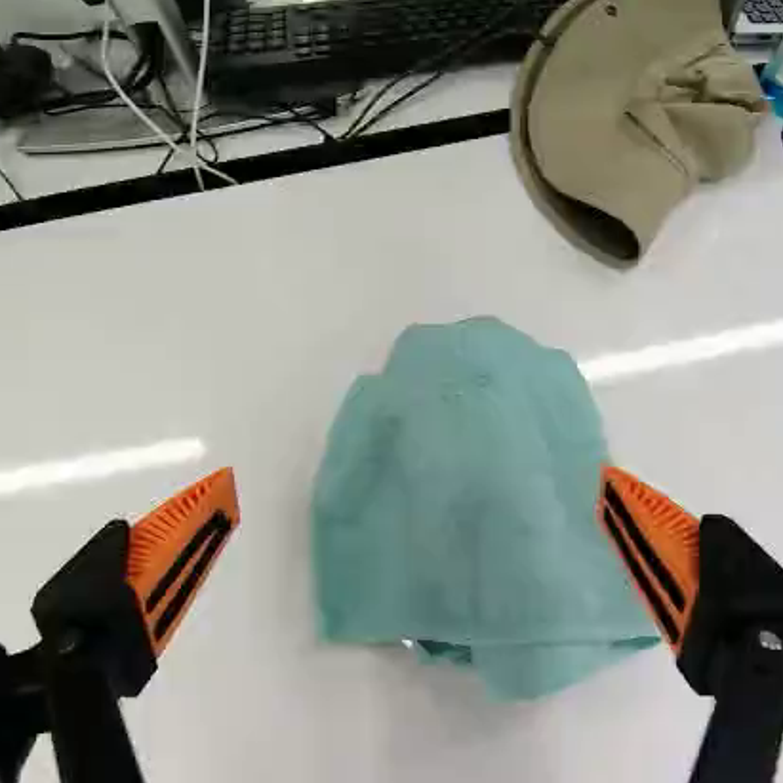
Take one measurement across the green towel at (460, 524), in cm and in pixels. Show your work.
Real size ≈ 18.4 cm
Opposite edges: (409, 330), (506, 698)
Size in pixels = √((506 − 409)² + (698 − 330)²) = 381 px
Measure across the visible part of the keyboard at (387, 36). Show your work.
Real size ≈ 31.4 cm
Opposite edges: (210, 55), (543, 21)
Size in pixels = √((543 − 210)² + (55 − 21)²) = 335 px
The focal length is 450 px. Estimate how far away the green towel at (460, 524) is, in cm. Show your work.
Depth = focal length × real size ÷ size in pixels = 450 × 18.4 ÷ 381 = 21.7 cm
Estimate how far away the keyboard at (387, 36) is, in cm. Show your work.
Depth = focal length × real size ÷ size in pixels = 450 × 31.4 ÷ 335 = 42.2 cm
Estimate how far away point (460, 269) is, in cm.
34.8
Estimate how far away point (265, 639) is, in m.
0.246
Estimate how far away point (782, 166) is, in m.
0.375
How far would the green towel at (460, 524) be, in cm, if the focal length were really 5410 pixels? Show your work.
Depth = focal length × real size ÷ size in pixels = 5410 × 18.4 ÷ 381 = 261.3 cm
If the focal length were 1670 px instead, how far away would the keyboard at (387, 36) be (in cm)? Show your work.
Depth = focal length × real size ÷ size in pixels = 1670 × 31.4 ÷ 335 = 156.5 cm
